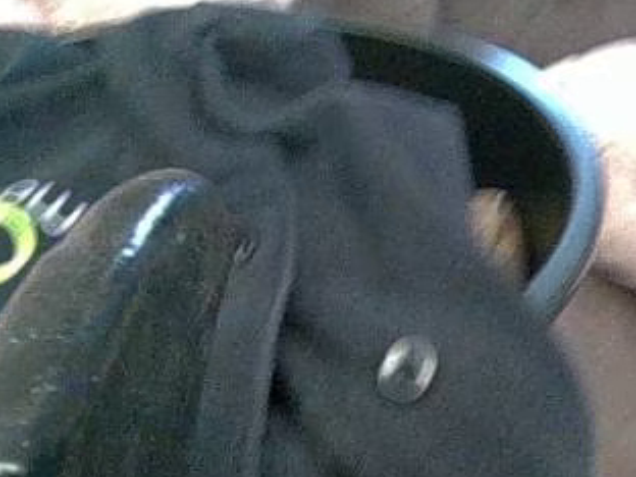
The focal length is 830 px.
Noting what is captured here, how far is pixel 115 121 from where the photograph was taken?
249 mm

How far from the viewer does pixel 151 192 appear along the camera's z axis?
8.9 centimetres

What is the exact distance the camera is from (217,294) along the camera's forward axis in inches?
3.87

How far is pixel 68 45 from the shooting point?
284mm

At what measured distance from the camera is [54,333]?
0.067m

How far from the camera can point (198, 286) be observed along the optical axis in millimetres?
90

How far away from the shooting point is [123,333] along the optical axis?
70 millimetres

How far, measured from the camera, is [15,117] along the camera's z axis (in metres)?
0.253

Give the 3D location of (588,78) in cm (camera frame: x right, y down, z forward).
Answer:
(24.0, -14.2, 71.5)

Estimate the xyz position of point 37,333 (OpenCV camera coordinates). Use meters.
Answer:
(-0.022, 0.008, 0.067)

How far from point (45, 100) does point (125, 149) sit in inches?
1.39

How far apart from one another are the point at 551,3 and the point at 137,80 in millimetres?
815

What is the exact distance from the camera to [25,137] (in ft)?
0.818

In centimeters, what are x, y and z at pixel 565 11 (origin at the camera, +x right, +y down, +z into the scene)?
(29.4, -26.9, 95.6)

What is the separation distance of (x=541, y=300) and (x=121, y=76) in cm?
14.4
